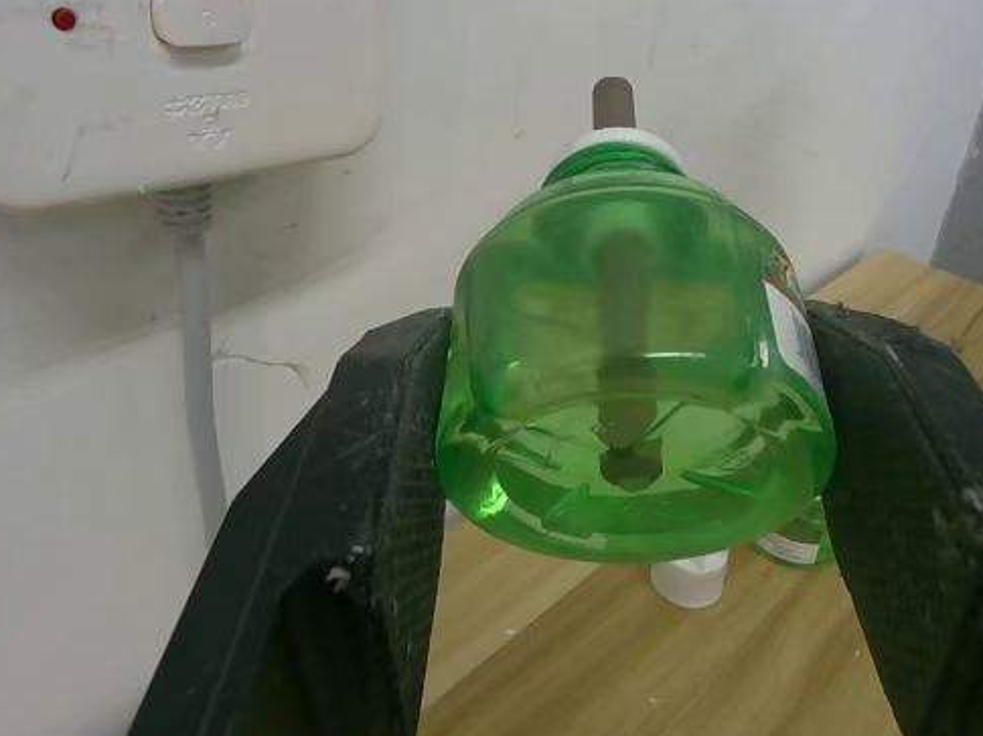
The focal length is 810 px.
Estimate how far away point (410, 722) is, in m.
0.069
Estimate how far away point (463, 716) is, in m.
0.252
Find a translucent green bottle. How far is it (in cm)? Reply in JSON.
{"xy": [633, 376], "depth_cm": 7.6}
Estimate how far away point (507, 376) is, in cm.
8.0
